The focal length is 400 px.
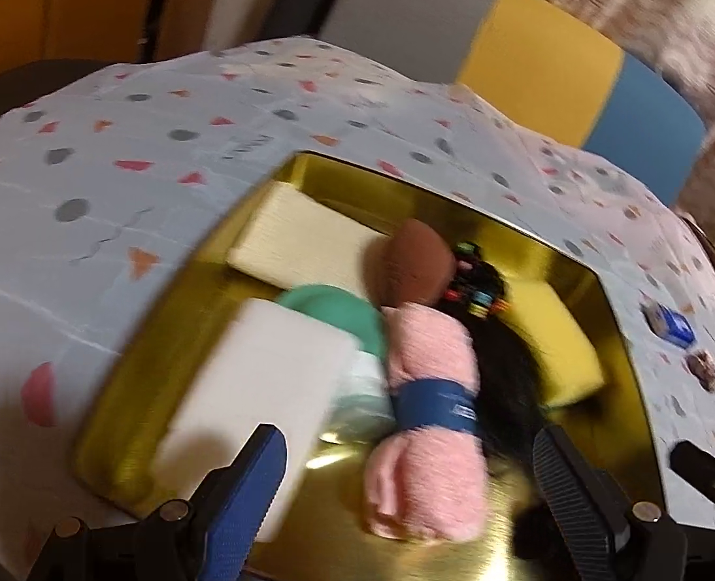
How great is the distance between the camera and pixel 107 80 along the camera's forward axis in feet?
1.446

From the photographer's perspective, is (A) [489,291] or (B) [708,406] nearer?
(A) [489,291]

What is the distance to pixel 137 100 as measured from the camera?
41.1 centimetres

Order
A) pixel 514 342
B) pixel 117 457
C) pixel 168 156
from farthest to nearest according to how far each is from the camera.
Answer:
pixel 168 156
pixel 514 342
pixel 117 457

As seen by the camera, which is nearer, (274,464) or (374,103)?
(274,464)

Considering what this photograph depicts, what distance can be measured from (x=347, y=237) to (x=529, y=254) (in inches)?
6.19

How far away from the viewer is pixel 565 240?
0.474 meters

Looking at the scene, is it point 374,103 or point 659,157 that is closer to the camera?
point 374,103

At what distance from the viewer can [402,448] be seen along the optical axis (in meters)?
0.167

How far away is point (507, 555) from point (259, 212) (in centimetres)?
26.1

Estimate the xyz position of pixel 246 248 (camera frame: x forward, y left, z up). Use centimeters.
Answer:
(24.9, 7.1, 2.7)

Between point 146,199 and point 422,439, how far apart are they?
0.896 feet

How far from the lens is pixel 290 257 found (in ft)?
0.842

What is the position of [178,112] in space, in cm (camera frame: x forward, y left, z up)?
(40.8, 21.5, 21.0)

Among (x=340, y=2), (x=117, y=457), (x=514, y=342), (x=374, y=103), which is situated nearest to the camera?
(x=117, y=457)

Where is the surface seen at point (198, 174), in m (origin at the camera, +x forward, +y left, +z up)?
(0.328, 0.143, 0.103)

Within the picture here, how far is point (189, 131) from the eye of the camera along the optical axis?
1.247 ft

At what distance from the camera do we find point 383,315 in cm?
22.9

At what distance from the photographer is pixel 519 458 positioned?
20.3cm

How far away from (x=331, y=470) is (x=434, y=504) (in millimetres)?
58

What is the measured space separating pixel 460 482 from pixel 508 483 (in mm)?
69

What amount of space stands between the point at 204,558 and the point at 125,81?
60.0 centimetres

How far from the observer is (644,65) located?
81.8 centimetres
